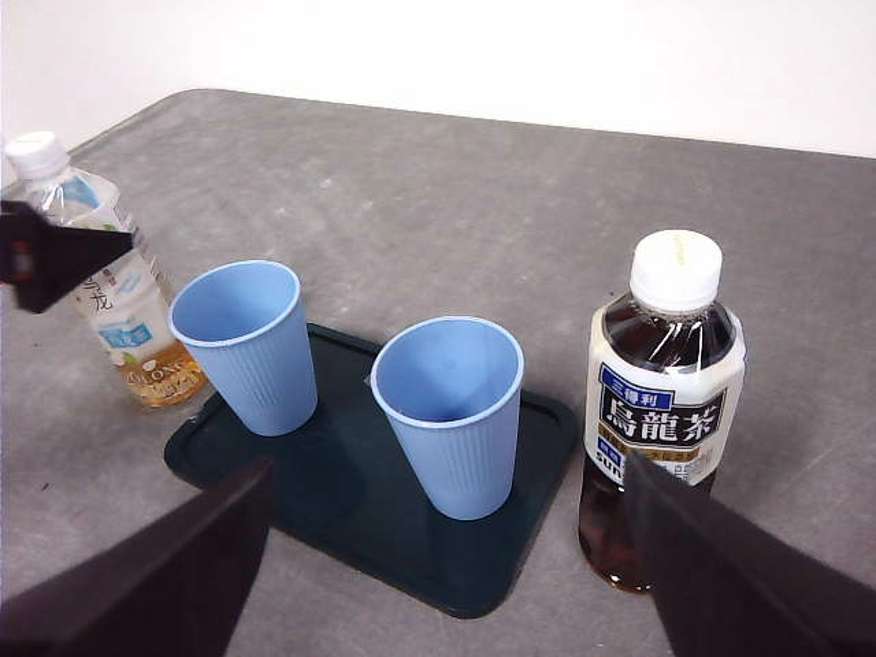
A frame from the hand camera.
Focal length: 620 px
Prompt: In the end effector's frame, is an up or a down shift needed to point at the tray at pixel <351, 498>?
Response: down

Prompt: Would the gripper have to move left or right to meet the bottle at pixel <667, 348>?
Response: right

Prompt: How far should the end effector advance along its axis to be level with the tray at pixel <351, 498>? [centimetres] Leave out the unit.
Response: 22.7

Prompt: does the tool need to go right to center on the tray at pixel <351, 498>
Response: No.

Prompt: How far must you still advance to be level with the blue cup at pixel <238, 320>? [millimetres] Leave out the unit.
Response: 304

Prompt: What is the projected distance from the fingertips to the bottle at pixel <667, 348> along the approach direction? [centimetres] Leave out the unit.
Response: 11.2

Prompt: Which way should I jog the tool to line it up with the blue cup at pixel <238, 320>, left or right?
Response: left

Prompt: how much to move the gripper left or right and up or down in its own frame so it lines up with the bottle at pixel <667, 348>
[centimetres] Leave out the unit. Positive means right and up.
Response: (8.2, -2.1)

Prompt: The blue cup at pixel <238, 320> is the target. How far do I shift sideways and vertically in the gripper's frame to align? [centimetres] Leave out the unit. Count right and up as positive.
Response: (-14.8, -8.2)

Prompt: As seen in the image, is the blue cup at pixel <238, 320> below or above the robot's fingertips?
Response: Above.

